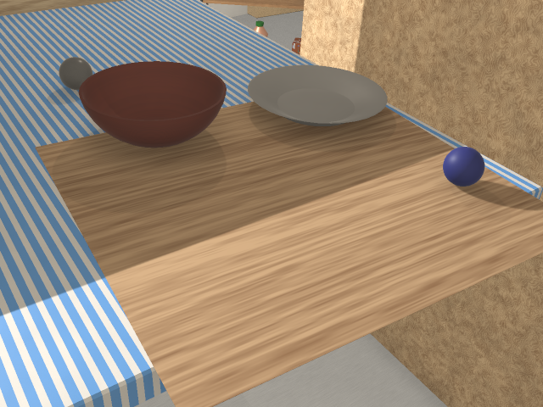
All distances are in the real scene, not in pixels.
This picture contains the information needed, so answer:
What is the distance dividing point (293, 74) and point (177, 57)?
18.3 centimetres

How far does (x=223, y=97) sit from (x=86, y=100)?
0.145m

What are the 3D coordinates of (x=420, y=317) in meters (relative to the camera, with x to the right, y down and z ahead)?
(0.331, 0.253, 1.290)

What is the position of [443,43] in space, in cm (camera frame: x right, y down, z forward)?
(30.2, -28.1, 102.1)

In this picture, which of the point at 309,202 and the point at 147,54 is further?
the point at 147,54

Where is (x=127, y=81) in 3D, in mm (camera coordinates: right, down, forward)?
(-166, -140, 670)

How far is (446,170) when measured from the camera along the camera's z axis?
1.887 feet

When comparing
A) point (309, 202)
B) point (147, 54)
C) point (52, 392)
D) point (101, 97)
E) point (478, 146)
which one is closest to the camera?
point (52, 392)

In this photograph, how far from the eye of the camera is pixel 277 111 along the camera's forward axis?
2.228ft

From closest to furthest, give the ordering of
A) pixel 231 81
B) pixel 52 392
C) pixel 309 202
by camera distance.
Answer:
1. pixel 52 392
2. pixel 309 202
3. pixel 231 81

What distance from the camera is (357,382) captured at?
1343mm

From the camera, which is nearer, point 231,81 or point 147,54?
point 231,81

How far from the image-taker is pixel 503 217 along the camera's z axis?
0.546 meters

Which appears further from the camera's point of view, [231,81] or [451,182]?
[231,81]

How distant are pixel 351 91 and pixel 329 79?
0.039m

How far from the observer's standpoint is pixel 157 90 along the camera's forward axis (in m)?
0.683

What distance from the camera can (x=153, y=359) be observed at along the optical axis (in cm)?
38.9

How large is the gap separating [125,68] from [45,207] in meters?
0.217

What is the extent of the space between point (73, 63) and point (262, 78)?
0.759ft

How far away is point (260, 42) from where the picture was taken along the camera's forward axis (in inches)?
35.50

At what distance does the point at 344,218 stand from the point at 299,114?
0.205m

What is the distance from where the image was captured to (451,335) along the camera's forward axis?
122.2 cm

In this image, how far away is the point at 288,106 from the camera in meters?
0.710
